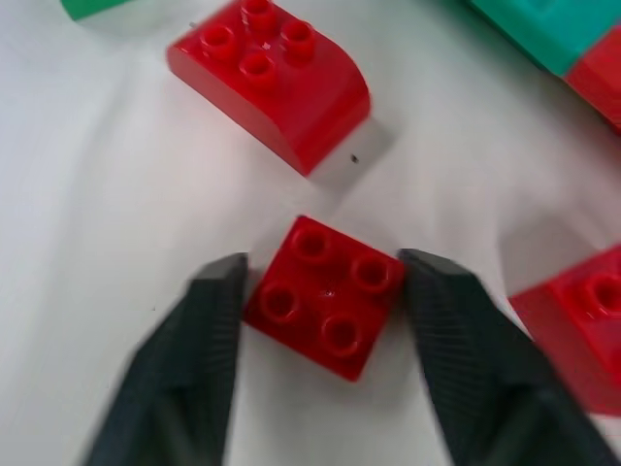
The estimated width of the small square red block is 3.1 centimeters.
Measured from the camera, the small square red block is 9.2 centimeters away.
